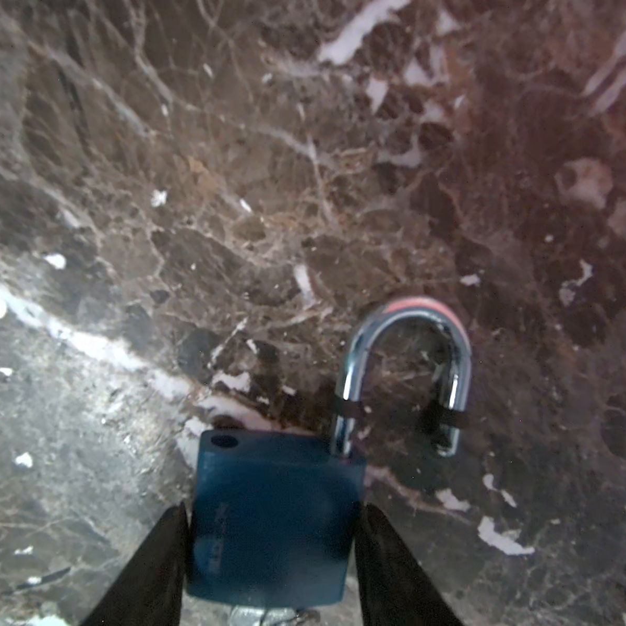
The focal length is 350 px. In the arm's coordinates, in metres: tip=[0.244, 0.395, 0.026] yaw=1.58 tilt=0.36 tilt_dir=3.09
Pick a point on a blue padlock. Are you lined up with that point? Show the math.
Blue padlock: pixel (273, 483)
Going straight down, the gripper lands at: (264, 525)
Gap right in the image ≈ 0.002 m
Gap up in the image ≈ 0.015 m
Image right, in the arm's axes = (cos(yaw), sin(yaw)) = (cos(1.58), sin(1.58)) = (-0.009, 1.000)
Image up, in the arm's axes = (-sin(yaw), cos(yaw)) = (-1.000, -0.009)
Move = gap right × image right + gap up × image up = 0.002 × (-0.009, 1.000) + 0.015 × (-1.000, -0.009) = (-0.015, 0.002) m
Target = tip + move = (0.244, 0.395) + (-0.015, 0.002) = (0.229, 0.397) m
Length of the move = √((-0.015)² + 0.002²) = 0.015 m
Lined up (within 0.02 m)? 0.015 < 0.02, so yes
